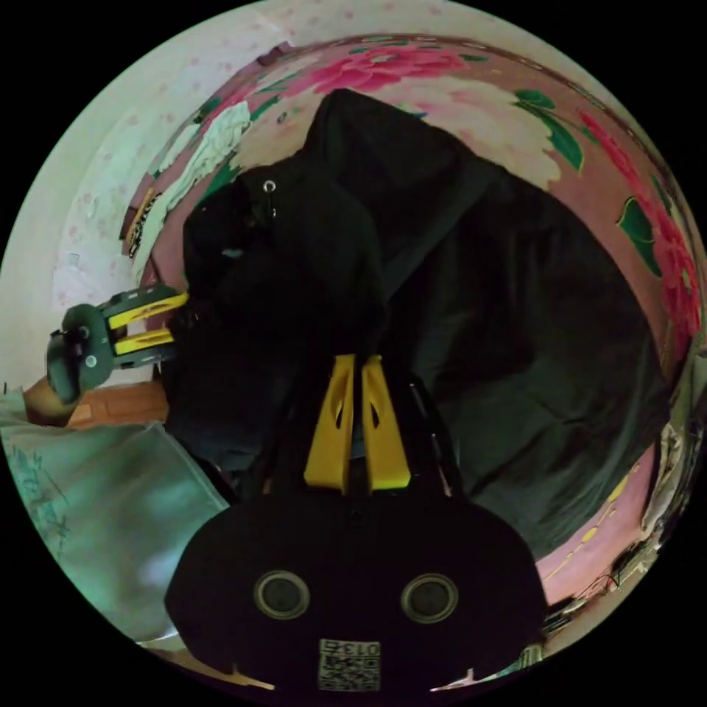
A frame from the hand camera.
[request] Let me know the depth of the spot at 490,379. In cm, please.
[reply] 18.6 centimetres or so.
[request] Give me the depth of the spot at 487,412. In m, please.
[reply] Somewhere near 0.190 metres.
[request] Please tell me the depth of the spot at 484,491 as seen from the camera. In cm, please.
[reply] Roughly 19.6 centimetres.
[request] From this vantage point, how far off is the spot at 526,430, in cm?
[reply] About 17.7 centimetres.
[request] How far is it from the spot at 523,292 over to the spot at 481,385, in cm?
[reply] About 11.3 centimetres apart.
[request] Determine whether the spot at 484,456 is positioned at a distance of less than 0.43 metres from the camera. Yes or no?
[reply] Yes.
